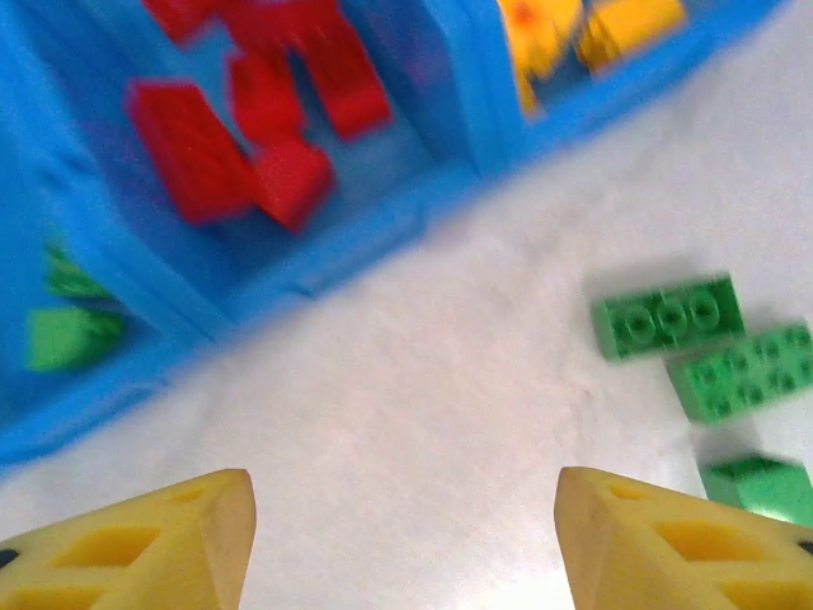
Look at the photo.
Prompt: Which way should the camera turn, right or left, for the curved green brick at column 681, row 317 to leave the frame before whatever is at the centre of the current view does?
Response: left

Prompt: Splitting the image down the middle and listing items per half, on which half's list, right or left, does the square green brick at column 757, row 483 not appear?
Response: left

